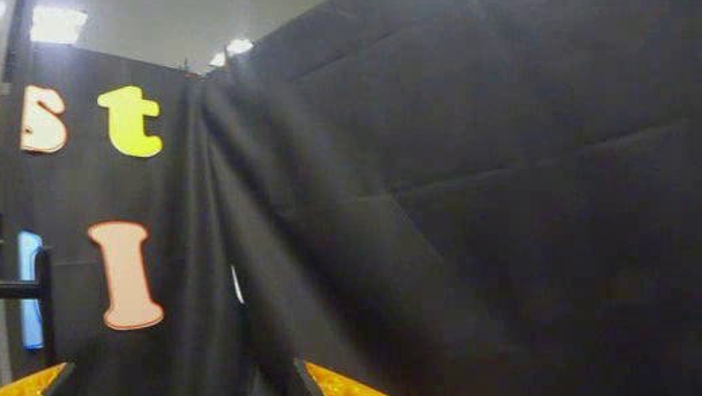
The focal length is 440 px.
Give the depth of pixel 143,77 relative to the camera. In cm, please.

Close to 110.0 centimetres.

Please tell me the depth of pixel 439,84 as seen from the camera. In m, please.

Somewhere near 0.825 metres.

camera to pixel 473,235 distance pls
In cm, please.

Pixel 473,235 sits about 76.7 centimetres away.

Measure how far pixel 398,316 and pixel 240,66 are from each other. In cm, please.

Roughly 87.8 centimetres in a straight line.

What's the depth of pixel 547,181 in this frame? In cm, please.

Somewhere near 69.5 centimetres.

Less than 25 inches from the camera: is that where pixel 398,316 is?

No.

